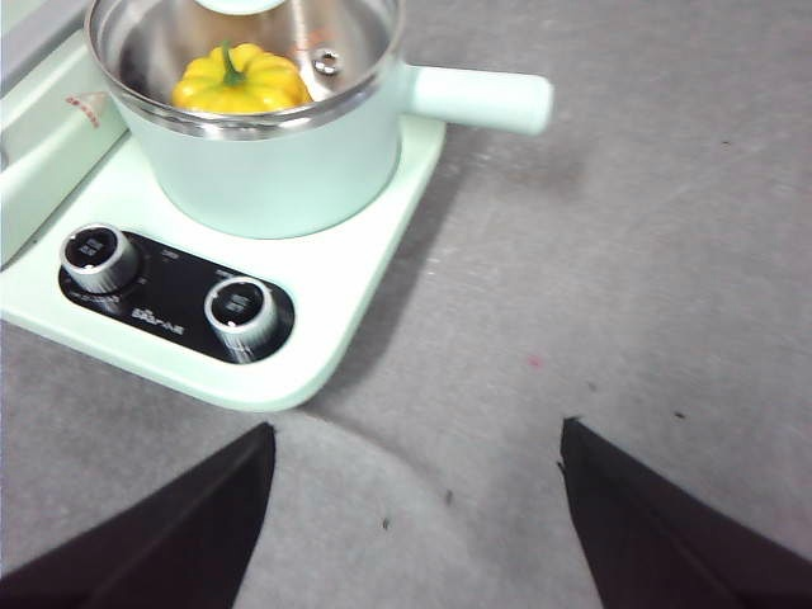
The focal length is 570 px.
### The pumpkin @ (241, 79) should sit in the middle of the final image. Trimming is not allowed, only adding canvas: which side, left or right?
left

### Swiping the pumpkin @ (241, 79) toward the gripper: right or left, from the camera's view?
right

### Sharing only one half of the picture, left or right, which half would mostly leave out the steamer @ (265, 170)?
right

### Relative to the gripper, which way, left or right in the camera view, is the steamer @ (265, 170)'s sideways misalignment?
left

